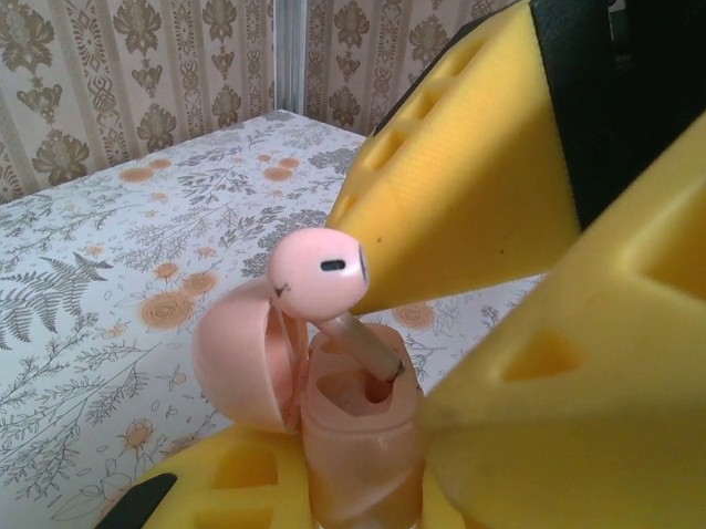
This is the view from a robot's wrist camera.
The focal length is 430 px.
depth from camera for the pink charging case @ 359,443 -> The camera is 6.0 centimeters from the pink charging case @ 359,443.
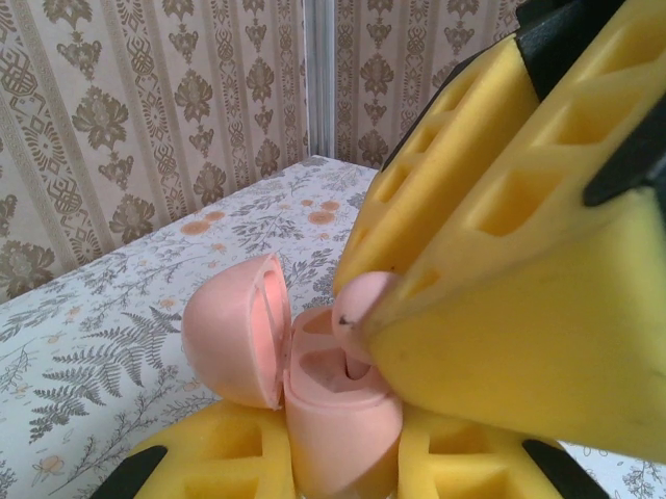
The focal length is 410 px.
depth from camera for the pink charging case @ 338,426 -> The camera is 6.0 centimeters from the pink charging case @ 338,426.
